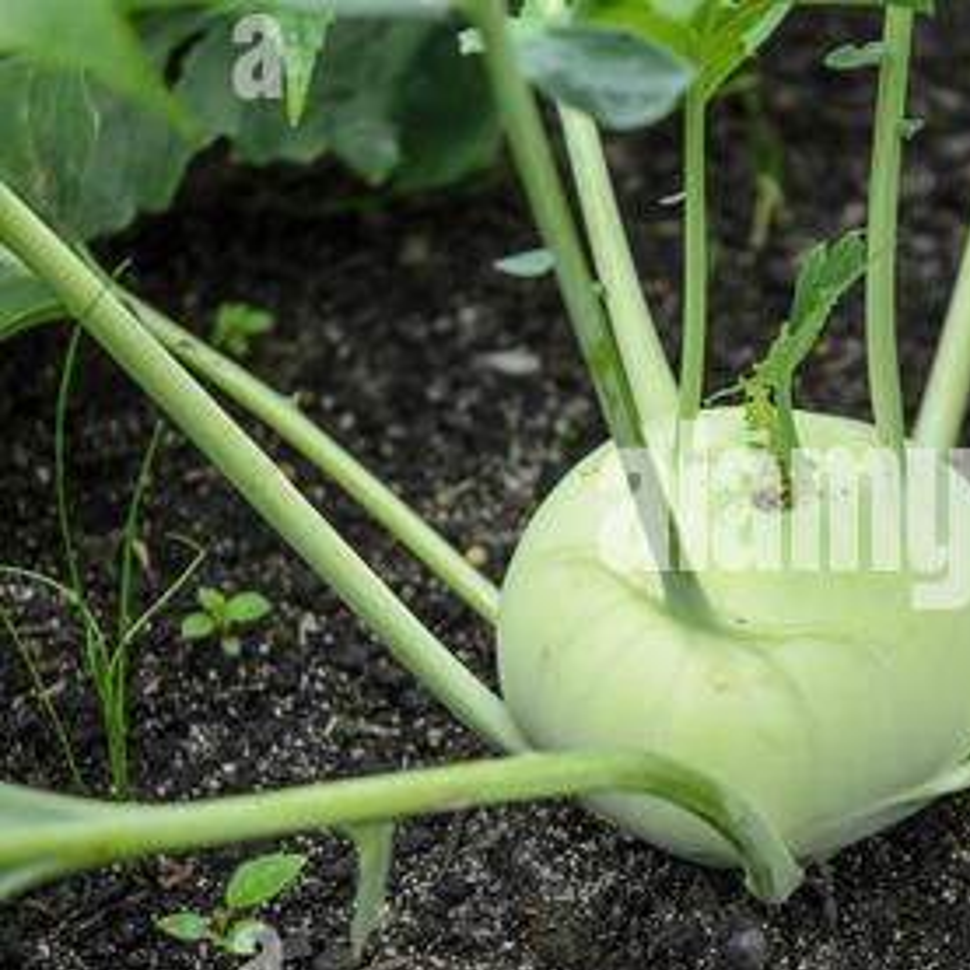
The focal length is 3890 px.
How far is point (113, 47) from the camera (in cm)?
55.9
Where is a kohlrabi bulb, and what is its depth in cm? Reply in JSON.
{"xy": [779, 642], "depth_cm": 68.5}
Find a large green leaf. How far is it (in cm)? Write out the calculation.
Pixel: (358, 106)
Edges: (183, 96), (492, 113)
Apparent size = sqrt((492 - 183)^2 + (113 - 96)^2) = 309 px
True size ≈ 7.0 cm
Depth = focal length * true size / apparent size = 3890 * 7.0 / 309 = 88.1 cm
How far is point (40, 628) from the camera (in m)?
0.821
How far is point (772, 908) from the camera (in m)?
0.742
